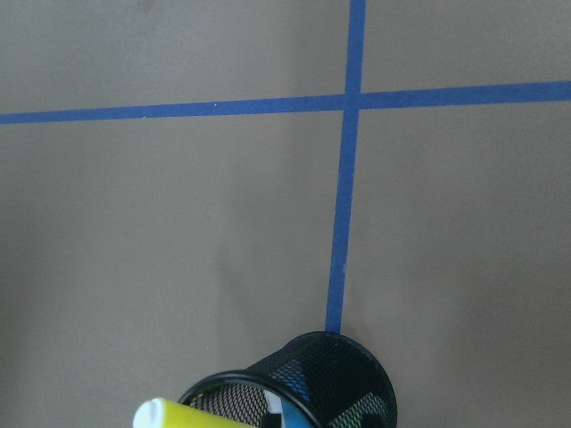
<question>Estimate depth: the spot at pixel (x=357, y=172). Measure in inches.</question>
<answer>about 9.9 inches</answer>
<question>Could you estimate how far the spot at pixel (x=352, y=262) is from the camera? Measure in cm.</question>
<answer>about 25.0 centimetres</answer>
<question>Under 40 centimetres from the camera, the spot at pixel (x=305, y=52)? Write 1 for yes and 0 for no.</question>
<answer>1</answer>
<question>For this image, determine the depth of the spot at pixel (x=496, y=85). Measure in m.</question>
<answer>about 0.219 metres</answer>
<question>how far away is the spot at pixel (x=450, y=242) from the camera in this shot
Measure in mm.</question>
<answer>about 226 millimetres</answer>
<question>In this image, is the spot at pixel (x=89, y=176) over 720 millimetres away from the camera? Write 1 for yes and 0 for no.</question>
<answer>0</answer>
